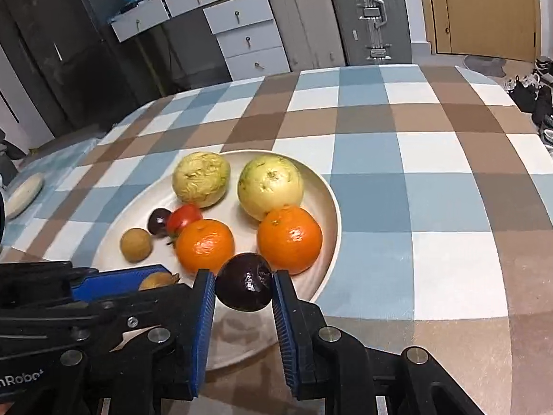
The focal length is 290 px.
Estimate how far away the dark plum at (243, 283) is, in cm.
12.5
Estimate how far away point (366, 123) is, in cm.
28.8
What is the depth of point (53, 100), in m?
2.08
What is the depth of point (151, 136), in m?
0.44
